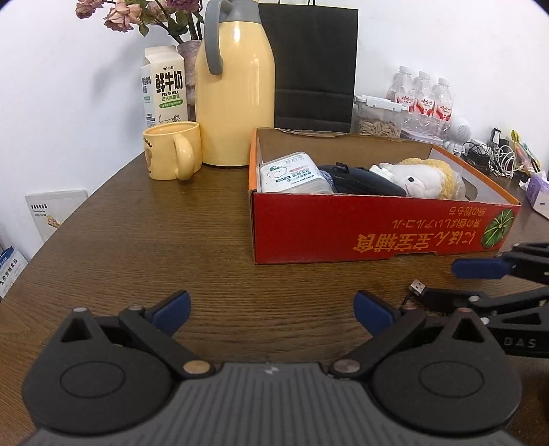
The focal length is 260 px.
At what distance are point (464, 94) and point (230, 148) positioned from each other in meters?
0.713

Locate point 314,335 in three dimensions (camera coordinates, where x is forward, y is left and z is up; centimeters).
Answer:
(16.8, -2.9, -7.4)

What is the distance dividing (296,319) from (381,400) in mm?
138

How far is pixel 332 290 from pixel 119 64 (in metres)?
0.760

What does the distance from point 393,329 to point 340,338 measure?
97 mm

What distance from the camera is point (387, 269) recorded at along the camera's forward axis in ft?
0.726

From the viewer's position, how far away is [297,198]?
185mm

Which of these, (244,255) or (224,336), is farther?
(244,255)

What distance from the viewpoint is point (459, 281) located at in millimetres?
204

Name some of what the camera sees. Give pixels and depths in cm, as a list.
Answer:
- mug (171, 149): 34.7 cm
- yellow flask (235, 92): 35.5 cm
- milk carton (164, 86): 40.9 cm
- black bag (314, 65): 44.7 cm
- whole wipes pack (291, 173): 25.5 cm

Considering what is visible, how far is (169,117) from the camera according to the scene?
0.449 meters

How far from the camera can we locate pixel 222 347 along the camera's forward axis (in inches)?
6.20

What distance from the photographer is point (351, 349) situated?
6.15 inches

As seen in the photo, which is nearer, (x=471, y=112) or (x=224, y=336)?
(x=224, y=336)

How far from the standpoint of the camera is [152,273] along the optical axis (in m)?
0.212

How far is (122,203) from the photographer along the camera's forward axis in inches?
12.56

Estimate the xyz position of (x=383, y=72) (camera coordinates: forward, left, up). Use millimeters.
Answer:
(532, -289, 410)

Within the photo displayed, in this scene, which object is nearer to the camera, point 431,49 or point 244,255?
point 244,255
